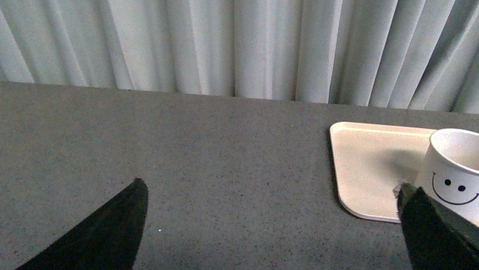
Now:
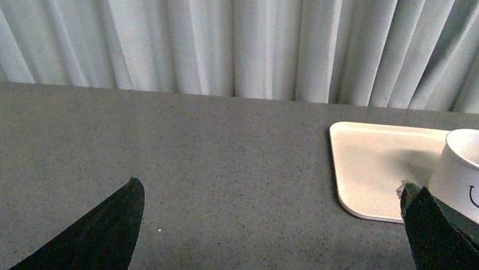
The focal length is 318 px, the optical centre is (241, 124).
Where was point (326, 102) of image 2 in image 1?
[326, 102]
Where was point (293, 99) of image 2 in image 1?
[293, 99]
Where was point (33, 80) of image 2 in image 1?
[33, 80]
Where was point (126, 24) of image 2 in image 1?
[126, 23]
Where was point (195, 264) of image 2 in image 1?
[195, 264]
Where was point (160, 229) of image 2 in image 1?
[160, 229]
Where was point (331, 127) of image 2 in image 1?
[331, 127]
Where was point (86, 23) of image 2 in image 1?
[86, 23]
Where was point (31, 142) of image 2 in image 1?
[30, 141]
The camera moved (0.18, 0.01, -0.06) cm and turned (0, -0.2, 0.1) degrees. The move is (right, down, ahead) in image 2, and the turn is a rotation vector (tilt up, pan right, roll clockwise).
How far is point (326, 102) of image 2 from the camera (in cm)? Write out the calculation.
Same point in image 1: (326, 102)
Lens distortion: small
Corrected for the turn = (326, 102) rotated by (0, 0.2, -0.1) degrees = (327, 102)
Shift in x = 327 - 326 = 1 px, too small to triangulate
Estimated depth ≈ 68.1 cm
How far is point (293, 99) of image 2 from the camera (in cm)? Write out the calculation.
Same point in image 1: (293, 99)
Lens distortion: small
Corrected for the turn = (293, 99) rotated by (0, 0.2, -0.1) degrees = (294, 99)
Shift in x = 294 - 293 = 1 px, too small to triangulate
Estimated depth ≈ 70.4 cm
